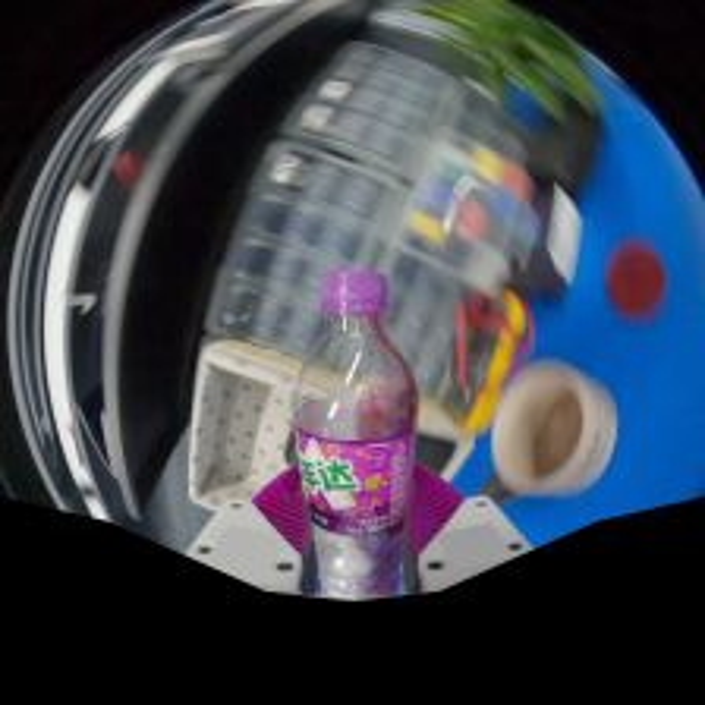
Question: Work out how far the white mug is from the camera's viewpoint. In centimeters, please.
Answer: 19.6 centimetres.

